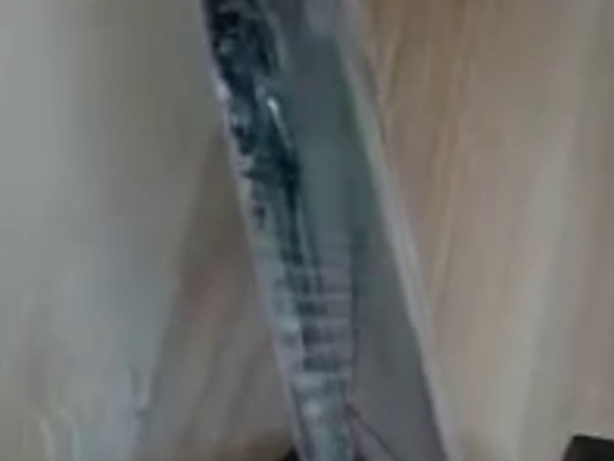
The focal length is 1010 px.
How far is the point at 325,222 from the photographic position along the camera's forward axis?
10.0 centimetres

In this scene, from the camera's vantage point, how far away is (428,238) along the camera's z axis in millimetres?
113

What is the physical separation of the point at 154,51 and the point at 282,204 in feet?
0.075

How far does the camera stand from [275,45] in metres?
0.099

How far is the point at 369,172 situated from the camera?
0.344 ft

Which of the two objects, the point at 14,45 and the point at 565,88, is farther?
the point at 565,88

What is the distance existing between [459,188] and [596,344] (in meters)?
0.025

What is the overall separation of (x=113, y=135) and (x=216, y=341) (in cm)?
2.3

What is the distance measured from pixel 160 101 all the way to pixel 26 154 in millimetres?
15

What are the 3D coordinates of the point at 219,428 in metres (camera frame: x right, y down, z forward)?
(-0.009, 0.020, 0.103)

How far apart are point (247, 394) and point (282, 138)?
0.027 metres

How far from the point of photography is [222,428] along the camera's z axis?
0.103m

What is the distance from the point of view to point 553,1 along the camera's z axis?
0.408ft

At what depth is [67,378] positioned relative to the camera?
0.324 feet

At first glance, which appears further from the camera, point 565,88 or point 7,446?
point 565,88

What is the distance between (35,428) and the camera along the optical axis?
9.7cm

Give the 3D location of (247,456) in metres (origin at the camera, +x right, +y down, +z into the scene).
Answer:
(-0.006, 0.023, 0.103)

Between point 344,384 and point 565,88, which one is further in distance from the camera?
point 565,88

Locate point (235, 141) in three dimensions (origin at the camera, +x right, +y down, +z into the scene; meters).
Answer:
(-0.007, -0.008, 0.098)

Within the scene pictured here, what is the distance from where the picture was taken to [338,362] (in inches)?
3.86
